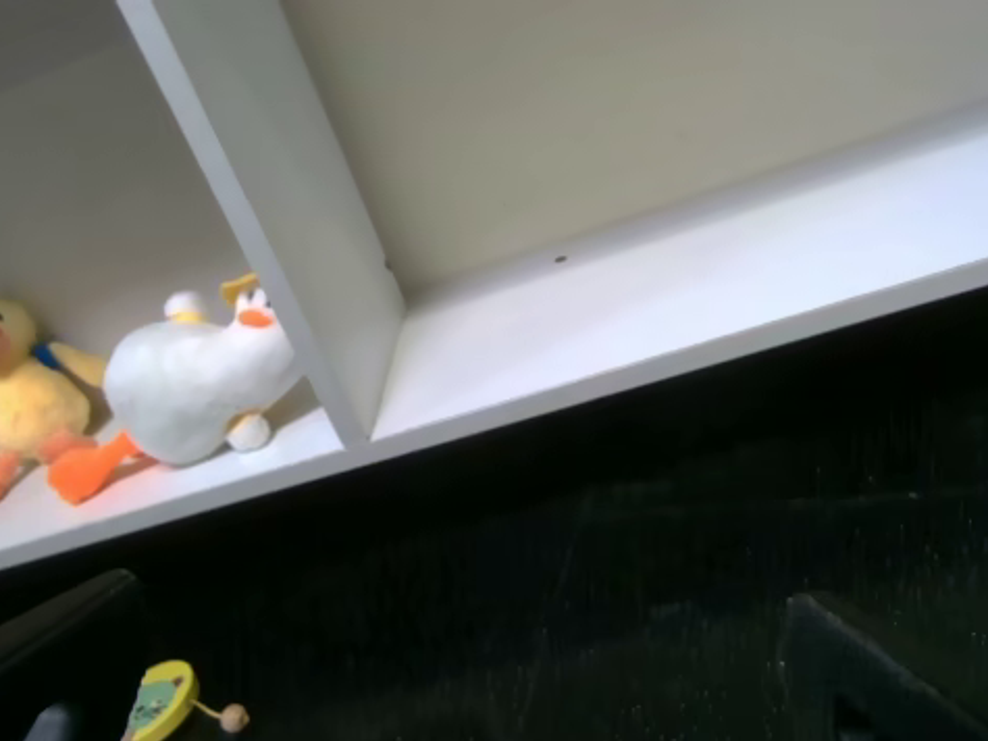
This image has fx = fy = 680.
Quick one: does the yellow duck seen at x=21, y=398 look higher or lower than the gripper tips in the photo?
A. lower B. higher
B.

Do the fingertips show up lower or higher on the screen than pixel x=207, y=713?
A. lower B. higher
B.

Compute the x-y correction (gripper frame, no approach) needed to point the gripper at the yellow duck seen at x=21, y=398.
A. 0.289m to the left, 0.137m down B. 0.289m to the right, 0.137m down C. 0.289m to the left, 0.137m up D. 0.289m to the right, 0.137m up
A.

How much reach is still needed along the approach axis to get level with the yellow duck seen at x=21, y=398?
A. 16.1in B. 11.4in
B.

